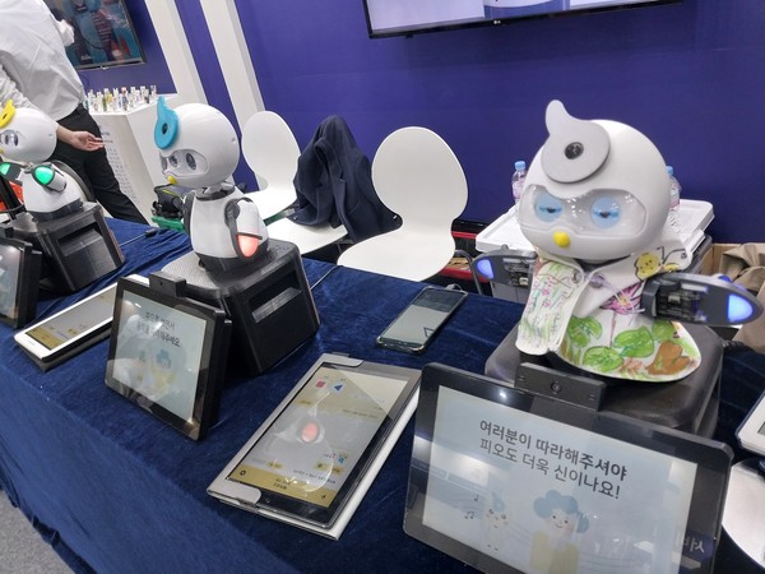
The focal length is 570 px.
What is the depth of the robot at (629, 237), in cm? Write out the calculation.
Edges: (633, 127), (633, 381)
Real span ≈ 21.0 cm
Span in the image = 381 − 127 = 254 px
Depth = focal length × real span ÷ span in the image = 570 × 21.0 ÷ 254 = 47.1 cm
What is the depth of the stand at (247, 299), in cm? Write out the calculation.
Edges: (189, 252), (278, 363)
Real span ≈ 22.3 cm
Span in the image = √((278 − 189)² + (363 − 252)²) = 142 px
Depth = focal length × real span ÷ span in the image = 570 × 22.3 ÷ 142 = 89.5 cm
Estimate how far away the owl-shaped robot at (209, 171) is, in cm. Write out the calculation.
Edges: (184, 103), (235, 267)
Real span ≈ 24.6 cm
Span in the image = √((235 − 184)² + (267 − 103)²) = 172 px
Depth = focal length × real span ÷ span in the image = 570 × 24.6 ÷ 172 = 81.5 cm
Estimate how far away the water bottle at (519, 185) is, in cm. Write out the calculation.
Edges: (523, 160), (515, 205)
Real span ≈ 14.9 cm
Span in the image = √((523 − 515)² + (205 − 160)²) = 46 px
Depth = focal length × real span ÷ span in the image = 570 × 14.9 ÷ 46 = 184.6 cm
